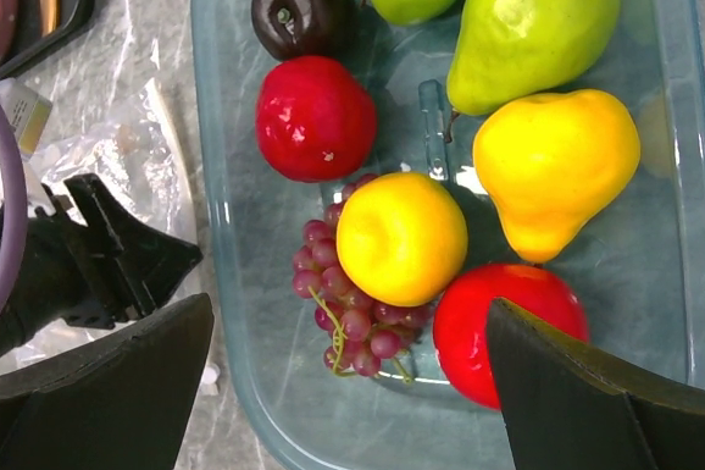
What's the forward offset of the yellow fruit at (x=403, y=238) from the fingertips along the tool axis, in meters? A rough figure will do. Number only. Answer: 0.08
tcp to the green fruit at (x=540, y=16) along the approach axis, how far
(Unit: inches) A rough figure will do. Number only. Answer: 5
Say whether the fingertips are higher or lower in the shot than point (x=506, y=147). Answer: lower
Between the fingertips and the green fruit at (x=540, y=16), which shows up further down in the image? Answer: the fingertips
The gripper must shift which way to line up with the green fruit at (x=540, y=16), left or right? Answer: right
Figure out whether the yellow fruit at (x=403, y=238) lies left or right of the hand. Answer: right
